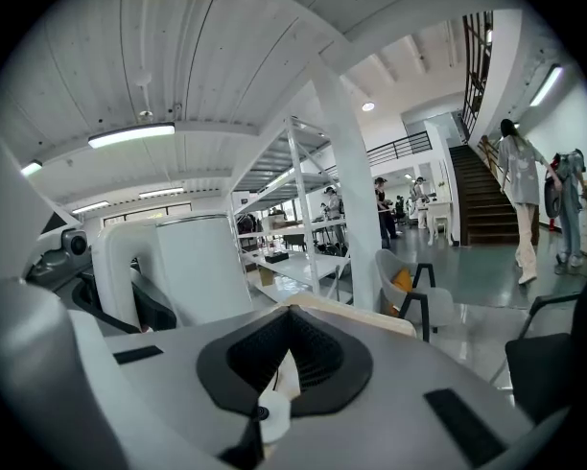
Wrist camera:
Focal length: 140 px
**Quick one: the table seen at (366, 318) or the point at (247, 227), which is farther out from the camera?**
point at (247, 227)

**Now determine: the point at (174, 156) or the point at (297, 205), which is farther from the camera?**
point at (297, 205)

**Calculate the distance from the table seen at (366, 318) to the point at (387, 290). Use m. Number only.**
0.38

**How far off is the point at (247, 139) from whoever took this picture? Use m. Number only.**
2.23

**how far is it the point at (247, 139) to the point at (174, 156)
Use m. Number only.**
1.60

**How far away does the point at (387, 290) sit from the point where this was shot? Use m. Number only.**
0.76

